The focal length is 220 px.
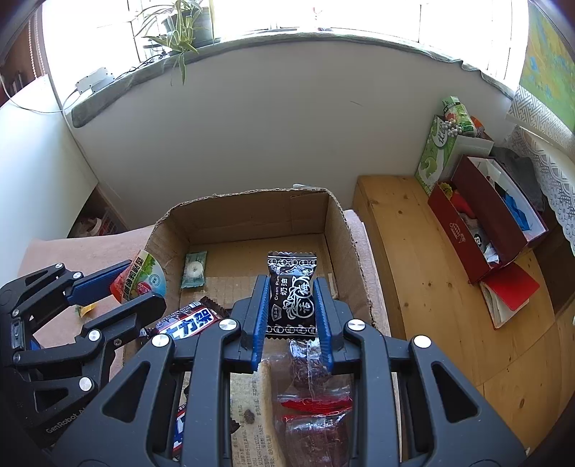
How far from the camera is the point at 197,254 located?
0.220 m

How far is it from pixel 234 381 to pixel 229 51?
0.569 metres

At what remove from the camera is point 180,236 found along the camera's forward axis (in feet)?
0.713

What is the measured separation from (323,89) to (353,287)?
490 millimetres

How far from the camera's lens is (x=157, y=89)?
411 mm

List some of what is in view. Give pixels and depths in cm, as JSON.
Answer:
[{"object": "pale wooden bench", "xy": [431, 287], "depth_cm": 43.1}, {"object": "small pale green wrapped sweet", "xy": [194, 269], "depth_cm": 20.7}, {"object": "black foil candy packet", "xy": [292, 293], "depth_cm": 11.1}, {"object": "green patterned carton", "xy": [435, 155], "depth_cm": 53.3}, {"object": "open dark red box", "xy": [464, 230], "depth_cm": 43.7}]

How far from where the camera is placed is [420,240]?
0.517m

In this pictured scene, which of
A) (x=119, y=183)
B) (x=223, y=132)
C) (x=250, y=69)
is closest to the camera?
(x=250, y=69)

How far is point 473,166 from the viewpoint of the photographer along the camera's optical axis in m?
0.415

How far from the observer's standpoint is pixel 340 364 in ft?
0.211

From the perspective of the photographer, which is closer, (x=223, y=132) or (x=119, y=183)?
(x=223, y=132)

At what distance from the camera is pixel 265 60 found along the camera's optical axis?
0.398 meters

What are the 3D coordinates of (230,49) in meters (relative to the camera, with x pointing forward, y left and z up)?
(0.368, 0.132, 0.400)

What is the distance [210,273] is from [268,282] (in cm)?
12.3

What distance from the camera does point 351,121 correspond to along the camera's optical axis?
21.05 inches

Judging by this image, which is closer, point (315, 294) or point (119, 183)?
point (315, 294)

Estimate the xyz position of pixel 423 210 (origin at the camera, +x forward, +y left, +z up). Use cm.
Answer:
(57.9, -40.7, 4.9)

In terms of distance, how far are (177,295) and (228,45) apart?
505 mm
